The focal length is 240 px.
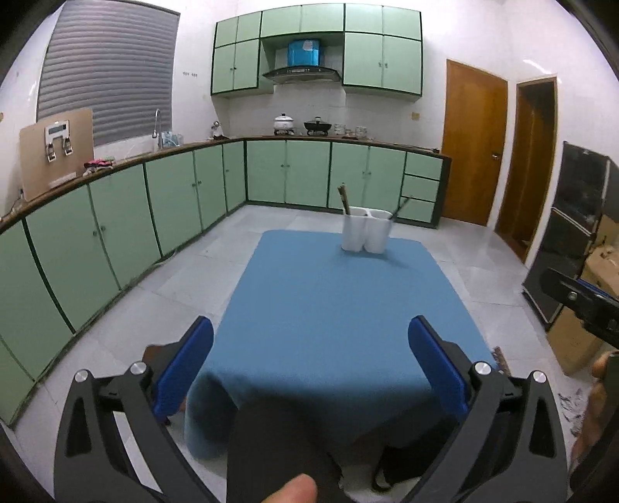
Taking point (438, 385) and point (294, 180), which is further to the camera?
point (294, 180)

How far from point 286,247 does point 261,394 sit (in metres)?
0.475

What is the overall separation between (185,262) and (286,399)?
1509 millimetres

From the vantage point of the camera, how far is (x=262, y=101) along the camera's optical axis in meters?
2.548

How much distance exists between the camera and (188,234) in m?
1.749

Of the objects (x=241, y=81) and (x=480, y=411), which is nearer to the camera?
(x=480, y=411)

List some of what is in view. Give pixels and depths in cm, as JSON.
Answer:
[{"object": "blue-clothed table", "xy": [329, 310], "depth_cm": 51.1}, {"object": "white two-compartment holder", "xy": [366, 234], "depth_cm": 72.0}]

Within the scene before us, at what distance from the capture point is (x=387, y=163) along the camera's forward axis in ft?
6.940

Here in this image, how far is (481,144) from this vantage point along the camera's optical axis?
2.146 metres

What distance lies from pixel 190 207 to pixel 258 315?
1568 mm

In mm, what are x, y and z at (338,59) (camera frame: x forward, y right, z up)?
(2096, 324, 2278)

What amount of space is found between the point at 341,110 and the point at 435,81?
1.239 meters

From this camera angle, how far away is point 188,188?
1.638m

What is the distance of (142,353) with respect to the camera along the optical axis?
0.848 m

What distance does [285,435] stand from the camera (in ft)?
0.869

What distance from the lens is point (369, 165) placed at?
7.122 ft

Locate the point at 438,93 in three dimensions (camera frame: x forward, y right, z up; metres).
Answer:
(2.013, 1.486, 1.877)

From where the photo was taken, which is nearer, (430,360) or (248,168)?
(430,360)
